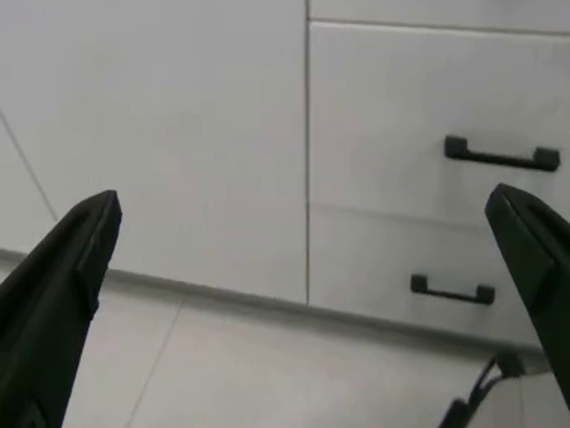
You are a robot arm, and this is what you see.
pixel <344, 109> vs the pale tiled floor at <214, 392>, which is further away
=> The pale tiled floor at <214, 392>
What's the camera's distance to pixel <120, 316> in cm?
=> 75.4 centimetres
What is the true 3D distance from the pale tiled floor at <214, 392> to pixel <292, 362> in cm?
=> 11.9 centimetres
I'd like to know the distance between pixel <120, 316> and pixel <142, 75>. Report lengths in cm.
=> 42.1 centimetres
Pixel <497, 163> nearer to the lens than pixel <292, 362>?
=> Yes
